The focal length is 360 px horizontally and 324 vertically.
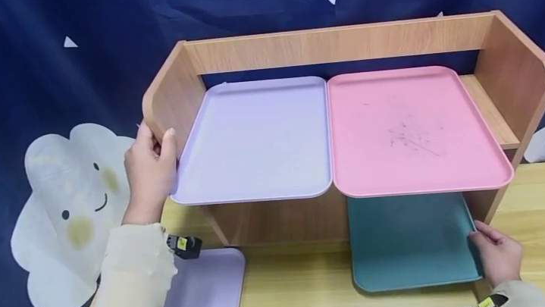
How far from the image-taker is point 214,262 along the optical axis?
692 millimetres

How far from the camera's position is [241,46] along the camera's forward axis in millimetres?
580

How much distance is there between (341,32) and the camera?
548mm

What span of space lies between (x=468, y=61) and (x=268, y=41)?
1.105 ft

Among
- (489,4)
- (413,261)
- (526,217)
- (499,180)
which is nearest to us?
(499,180)

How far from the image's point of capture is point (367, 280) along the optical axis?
590 mm

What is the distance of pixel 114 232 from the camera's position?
1.378ft

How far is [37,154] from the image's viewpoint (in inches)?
24.17

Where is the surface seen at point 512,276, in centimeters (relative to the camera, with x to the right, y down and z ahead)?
(34.9, 19.8, 47.6)

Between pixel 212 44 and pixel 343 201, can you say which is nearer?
pixel 212 44

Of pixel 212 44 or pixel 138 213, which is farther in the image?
pixel 212 44

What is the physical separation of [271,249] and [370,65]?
41.9cm

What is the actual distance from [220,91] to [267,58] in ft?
0.395

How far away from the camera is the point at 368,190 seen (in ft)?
1.419

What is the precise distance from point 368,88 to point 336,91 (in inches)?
2.13

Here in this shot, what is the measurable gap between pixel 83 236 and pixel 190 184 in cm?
31.0

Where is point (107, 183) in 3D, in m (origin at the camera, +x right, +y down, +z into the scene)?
(-0.327, 0.067, 0.759)

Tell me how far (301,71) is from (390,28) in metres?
0.173

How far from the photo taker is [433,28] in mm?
523

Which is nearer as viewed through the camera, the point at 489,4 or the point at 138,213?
the point at 138,213

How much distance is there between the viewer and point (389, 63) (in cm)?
59.5

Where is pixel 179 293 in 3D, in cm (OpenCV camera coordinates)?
(-16.6, 28.2, 66.2)

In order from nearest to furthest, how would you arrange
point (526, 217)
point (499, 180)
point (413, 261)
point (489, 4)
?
1. point (499, 180)
2. point (489, 4)
3. point (413, 261)
4. point (526, 217)
